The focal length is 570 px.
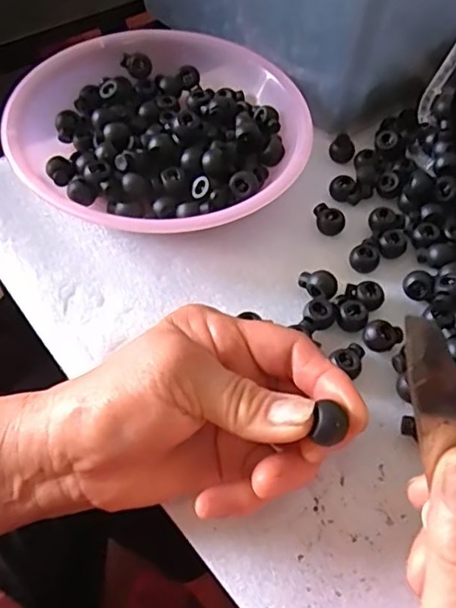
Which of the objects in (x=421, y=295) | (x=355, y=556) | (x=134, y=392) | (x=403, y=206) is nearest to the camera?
(x=134, y=392)

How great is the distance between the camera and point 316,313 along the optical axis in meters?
0.32

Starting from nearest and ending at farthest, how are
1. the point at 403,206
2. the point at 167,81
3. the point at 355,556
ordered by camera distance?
the point at 355,556 → the point at 403,206 → the point at 167,81

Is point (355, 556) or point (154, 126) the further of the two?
point (154, 126)

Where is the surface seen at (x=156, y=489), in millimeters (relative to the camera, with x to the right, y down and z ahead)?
(-31, 80, 248)

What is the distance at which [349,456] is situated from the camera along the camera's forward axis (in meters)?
0.29

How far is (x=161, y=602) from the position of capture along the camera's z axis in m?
0.90

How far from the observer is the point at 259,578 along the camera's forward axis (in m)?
0.25

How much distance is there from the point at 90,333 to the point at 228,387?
119 mm

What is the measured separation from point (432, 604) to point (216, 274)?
21.3 cm

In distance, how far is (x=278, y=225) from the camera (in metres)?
0.37

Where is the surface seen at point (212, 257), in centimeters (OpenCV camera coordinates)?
(-0.9, -2.8, 35.2)

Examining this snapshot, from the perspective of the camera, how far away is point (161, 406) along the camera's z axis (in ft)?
0.74

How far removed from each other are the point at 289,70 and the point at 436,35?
0.10m

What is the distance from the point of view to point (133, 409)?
0.23 meters

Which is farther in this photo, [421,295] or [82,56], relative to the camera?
[82,56]

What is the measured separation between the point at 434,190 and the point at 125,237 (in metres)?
0.20

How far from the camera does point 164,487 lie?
0.817 ft

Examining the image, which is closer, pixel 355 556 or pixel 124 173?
pixel 355 556

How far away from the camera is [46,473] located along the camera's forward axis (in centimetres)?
24.3

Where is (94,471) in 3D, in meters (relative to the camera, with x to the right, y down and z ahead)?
(-0.055, 0.069, 0.239)

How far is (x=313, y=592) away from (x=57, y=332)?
185mm

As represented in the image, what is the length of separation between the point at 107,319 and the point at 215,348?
100 millimetres
